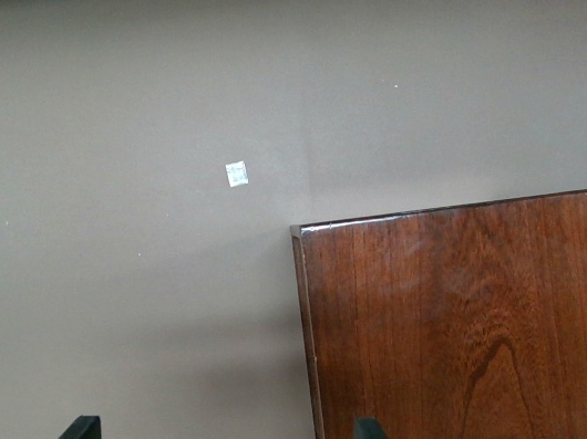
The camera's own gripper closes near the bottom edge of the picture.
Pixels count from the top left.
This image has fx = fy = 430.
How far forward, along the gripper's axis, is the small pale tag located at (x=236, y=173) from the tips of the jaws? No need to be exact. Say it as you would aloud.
forty centimetres
